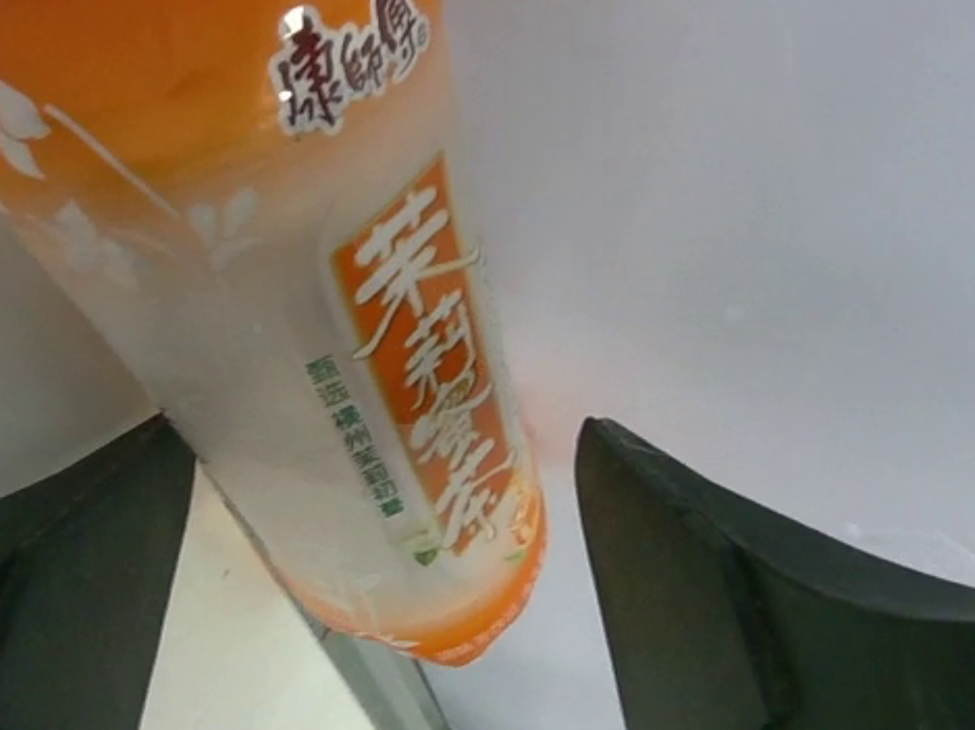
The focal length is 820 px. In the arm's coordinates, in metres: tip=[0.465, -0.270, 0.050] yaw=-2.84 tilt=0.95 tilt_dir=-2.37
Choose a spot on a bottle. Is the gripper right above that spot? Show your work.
Bottle: pixel (165, 34)
Going straight down, the gripper lands at: (382, 424)
Gap right in the image ≈ -0.047 m
Gap up in the image ≈ 0.075 m
Image right, in the arm's axes = (cos(yaw), sin(yaw)) = (cos(-2.84), sin(-2.84)) = (-0.955, -0.297)
Image up, in the arm's axes = (-sin(yaw), cos(yaw)) = (0.297, -0.955)
Move = gap right × image right + gap up × image up = -0.047 × (-0.955, -0.297) + 0.075 × (0.297, -0.955) = (0.067, -0.058) m
Goal = tip + move = (0.465, -0.270) + (0.067, -0.058) = (0.532, -0.328) m
Length of the move = √(0.067² + (-0.058)²) = 0.089 m
Lined up (within 0.02 m)? 0.089 ≥ 0.02, so no
